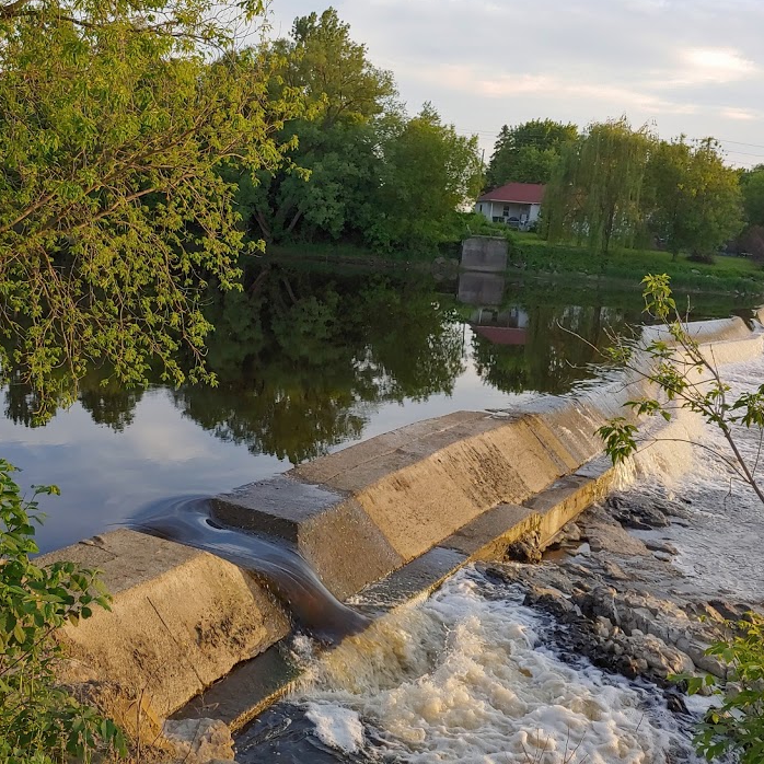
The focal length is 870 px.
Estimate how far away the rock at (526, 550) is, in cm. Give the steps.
Edges: (506, 550), (542, 555)
Real size: about 40.1 cm
Size in pixels = sqrt((542 - 506)^2 + (555 - 550)^2) = 36 px
Distance = focal length * real size / size in pixels = 870 * 40.1 / 36 = 969.1 cm
